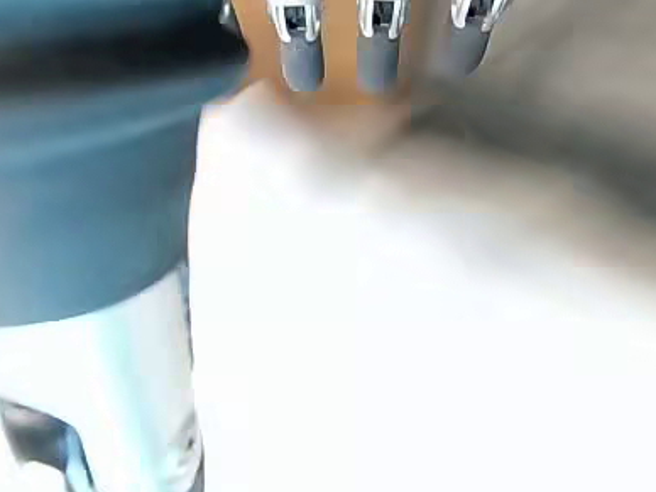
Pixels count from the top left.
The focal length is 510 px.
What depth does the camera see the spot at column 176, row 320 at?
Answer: Roughly 8.8 cm.
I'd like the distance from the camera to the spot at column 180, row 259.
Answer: Roughly 8.3 cm.
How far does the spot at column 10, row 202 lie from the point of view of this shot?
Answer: Roughly 6.2 cm.
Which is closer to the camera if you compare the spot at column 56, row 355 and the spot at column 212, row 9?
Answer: The spot at column 212, row 9.
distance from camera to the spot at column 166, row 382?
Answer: Roughly 9.1 cm.
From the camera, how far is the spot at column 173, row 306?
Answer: Roughly 8.6 cm.
